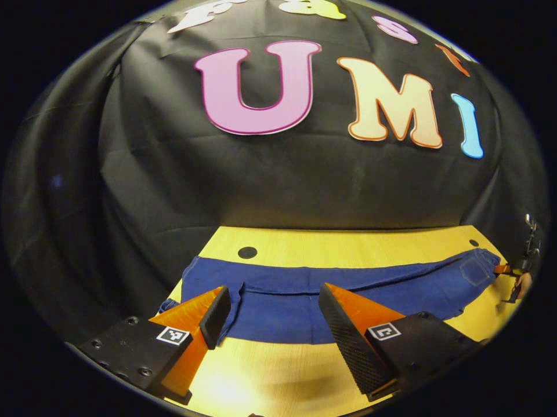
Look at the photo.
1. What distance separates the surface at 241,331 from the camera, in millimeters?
254 mm
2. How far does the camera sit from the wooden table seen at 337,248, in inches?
19.4 in
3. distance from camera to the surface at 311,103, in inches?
14.1 in
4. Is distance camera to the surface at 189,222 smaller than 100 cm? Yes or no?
Yes
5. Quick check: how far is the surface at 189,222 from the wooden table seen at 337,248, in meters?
0.500 m
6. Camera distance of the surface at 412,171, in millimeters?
434 mm
